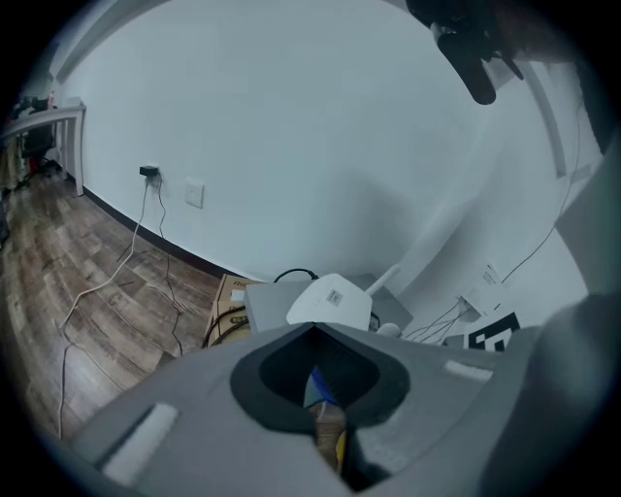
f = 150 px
Now determine: the spot at pixel 187,206 or the router, which is farther from the camera? Use a full sentence. Ranking the spot at pixel 187,206 and the router by depth, the farther comes out as the spot at pixel 187,206.
Where along the depth axis is the spot at pixel 427,158, counting from the camera? Use cm. A rough figure will do. Use a full sentence. Judging by eye, the spot at pixel 427,158 is 35 centimetres from the camera.
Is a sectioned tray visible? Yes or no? no
